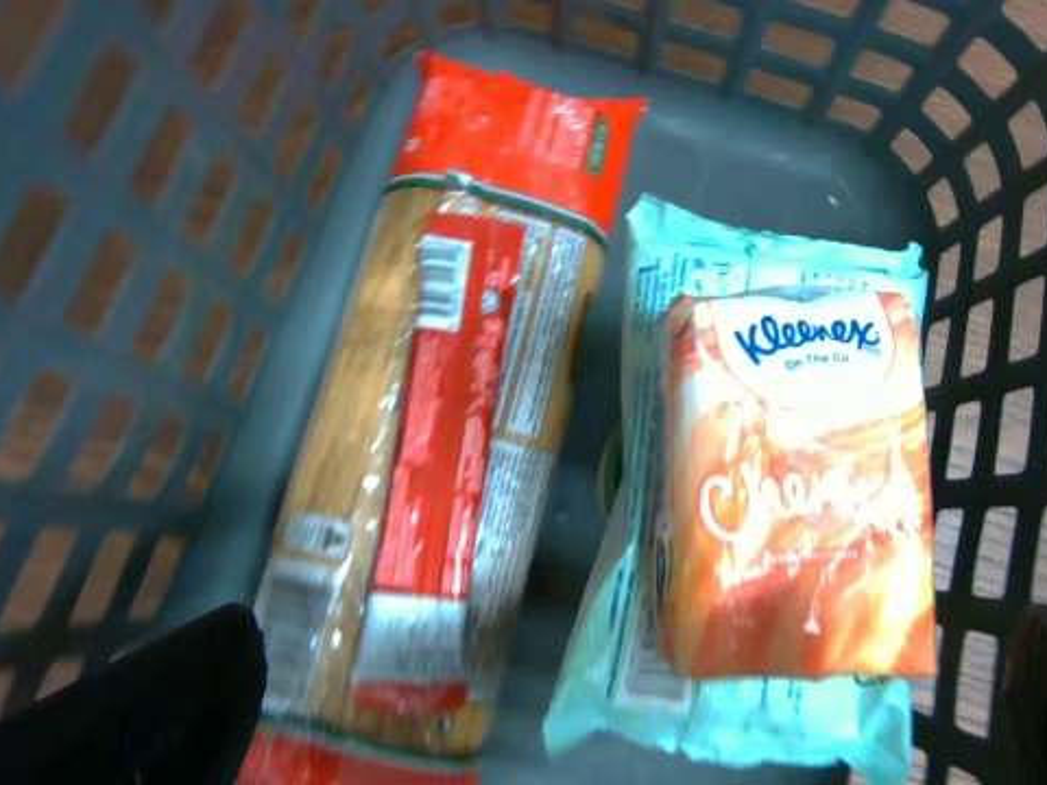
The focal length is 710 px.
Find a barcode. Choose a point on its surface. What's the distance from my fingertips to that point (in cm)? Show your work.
Where the fingertips would meet: pixel (617, 645), depth ≈ 9.5 cm
Barcode: pixel (443, 254), depth ≈ 23.4 cm
Ahead = object depth − fingertip depth = 23.4 − 9.5 = 13.9 cm
Right of the fingertips ≈ -5.9 cm
Down from the fingertips ≈ -8.0 cm
Distance = √(ahead² + right² + down²) = √(13.9² + (-5.9)² + (-8.0)²) = 17.1 cm
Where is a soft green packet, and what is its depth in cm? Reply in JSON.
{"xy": [736, 720], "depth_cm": 15.6}
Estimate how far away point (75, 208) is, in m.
0.158
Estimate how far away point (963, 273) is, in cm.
25.7
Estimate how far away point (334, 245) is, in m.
0.260
